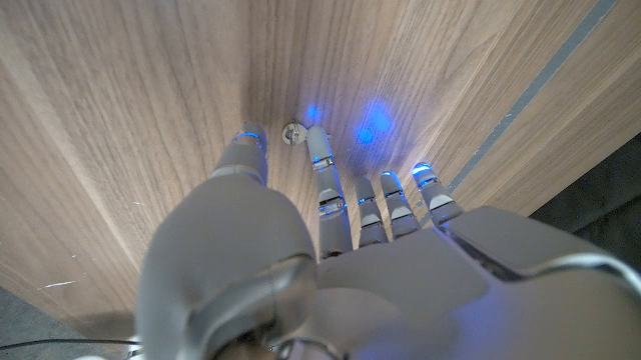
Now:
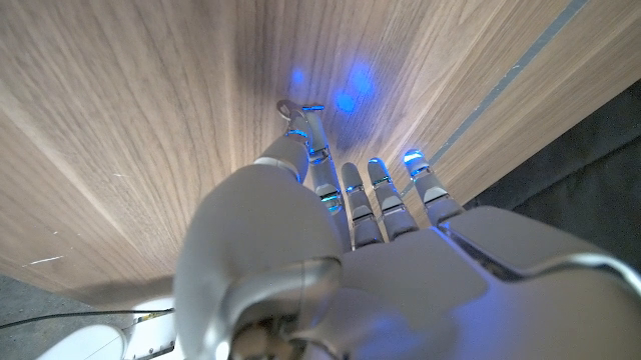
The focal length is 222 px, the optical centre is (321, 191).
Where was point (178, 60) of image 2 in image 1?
[200, 106]
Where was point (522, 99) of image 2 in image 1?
[522, 145]
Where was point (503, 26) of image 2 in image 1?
[488, 80]
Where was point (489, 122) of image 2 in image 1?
[492, 166]
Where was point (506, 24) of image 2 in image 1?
[491, 78]
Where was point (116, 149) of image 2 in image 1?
[139, 179]
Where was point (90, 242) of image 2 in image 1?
[102, 268]
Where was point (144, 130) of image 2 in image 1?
[165, 163]
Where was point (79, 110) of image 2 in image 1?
[114, 145]
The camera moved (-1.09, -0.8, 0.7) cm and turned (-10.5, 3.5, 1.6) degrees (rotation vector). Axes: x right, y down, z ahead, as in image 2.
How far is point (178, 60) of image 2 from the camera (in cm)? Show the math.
Same point in image 1: (200, 106)
Lens distortion: small, but non-square pixels can throw off triangulation
Depth ≈ 11.8 cm
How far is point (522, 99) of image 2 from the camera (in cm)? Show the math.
Same point in image 1: (522, 145)
Lens distortion: small, but non-square pixels can throw off triangulation
Depth ≈ 25.2 cm
